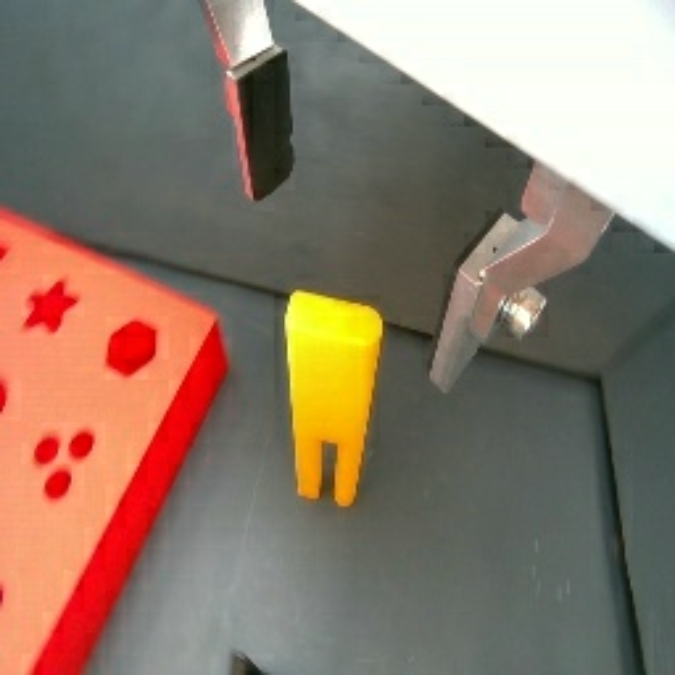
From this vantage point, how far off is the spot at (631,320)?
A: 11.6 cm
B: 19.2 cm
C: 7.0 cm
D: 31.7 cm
D
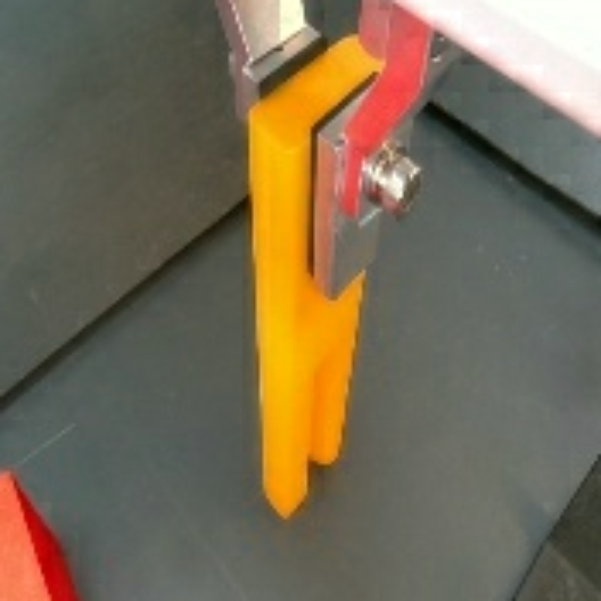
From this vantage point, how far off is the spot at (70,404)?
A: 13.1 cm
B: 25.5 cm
B
